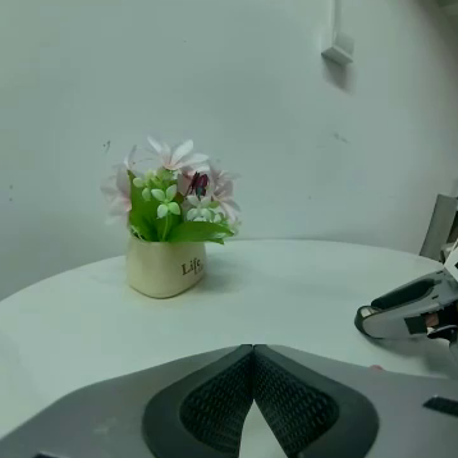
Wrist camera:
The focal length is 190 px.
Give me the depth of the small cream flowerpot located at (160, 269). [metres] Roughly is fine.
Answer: 0.23 m
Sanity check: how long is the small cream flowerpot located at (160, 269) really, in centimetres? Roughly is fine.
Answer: 11 cm
